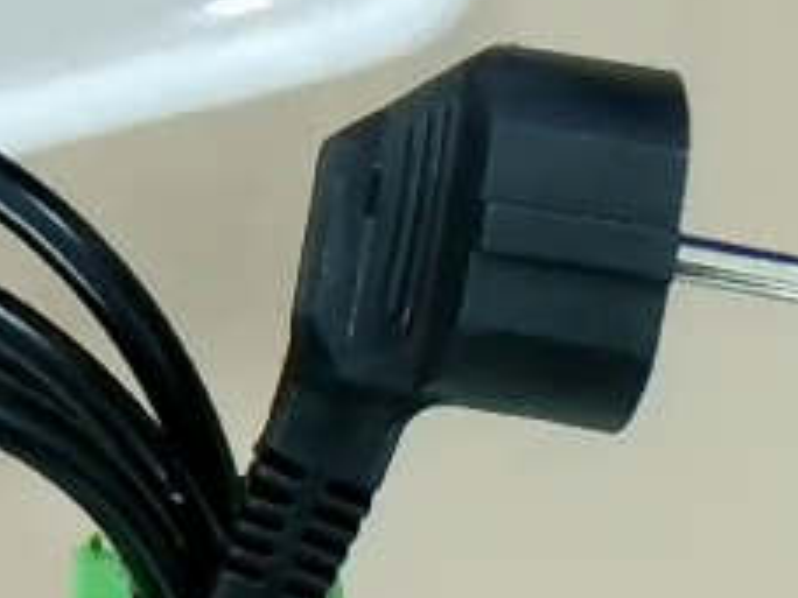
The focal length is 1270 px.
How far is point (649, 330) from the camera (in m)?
0.107
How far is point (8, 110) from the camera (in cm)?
27.1
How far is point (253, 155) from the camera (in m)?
0.375
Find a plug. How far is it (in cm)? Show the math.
Location: (491, 246)
Edge pixels: (341, 135), (514, 414)
Span in the image = √((514 - 341)² + (414 - 135)²) = 328 px
True span ≈ 3.0 cm
Distance from the camera = focal length × true span / span in the image = 1270 × 3.0 / 328 = 11.6 cm
